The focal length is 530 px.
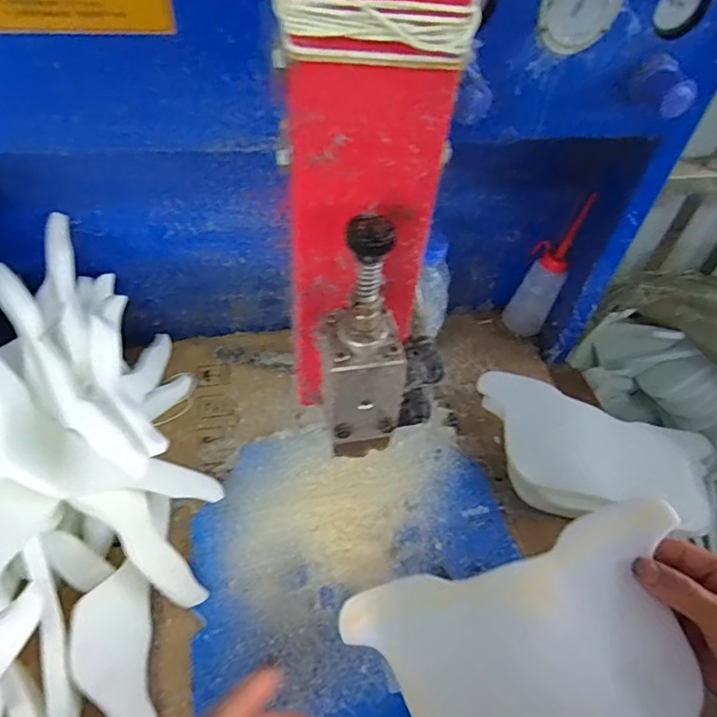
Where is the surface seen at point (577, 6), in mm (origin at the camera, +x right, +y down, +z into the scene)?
(146, -235, 353)

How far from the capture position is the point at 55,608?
0.399 metres

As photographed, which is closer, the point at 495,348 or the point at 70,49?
the point at 70,49

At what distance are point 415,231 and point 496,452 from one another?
406 mm

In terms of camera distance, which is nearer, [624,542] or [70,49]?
[70,49]

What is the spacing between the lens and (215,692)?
41.4 centimetres

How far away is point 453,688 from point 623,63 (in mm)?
464

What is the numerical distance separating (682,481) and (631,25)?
0.450 metres

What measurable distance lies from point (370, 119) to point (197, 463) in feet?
1.438

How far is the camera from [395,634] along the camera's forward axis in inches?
15.08

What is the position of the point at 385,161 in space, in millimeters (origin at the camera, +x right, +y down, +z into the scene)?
(10, -74, 199)

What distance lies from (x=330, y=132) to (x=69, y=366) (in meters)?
0.372

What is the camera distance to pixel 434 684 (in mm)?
365

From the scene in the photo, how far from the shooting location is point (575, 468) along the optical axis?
550mm

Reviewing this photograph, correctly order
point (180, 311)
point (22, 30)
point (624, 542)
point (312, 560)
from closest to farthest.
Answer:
point (22, 30) → point (624, 542) → point (312, 560) → point (180, 311)

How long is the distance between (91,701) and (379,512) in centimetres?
27.0

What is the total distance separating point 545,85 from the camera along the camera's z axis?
1.294 feet

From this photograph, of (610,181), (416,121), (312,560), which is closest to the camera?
(416,121)

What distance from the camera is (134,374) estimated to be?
569 millimetres

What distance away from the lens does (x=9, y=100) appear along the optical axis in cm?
33.1

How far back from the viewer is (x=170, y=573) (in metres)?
0.443

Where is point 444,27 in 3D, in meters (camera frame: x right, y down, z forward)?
(0.027, -0.104, 0.166)
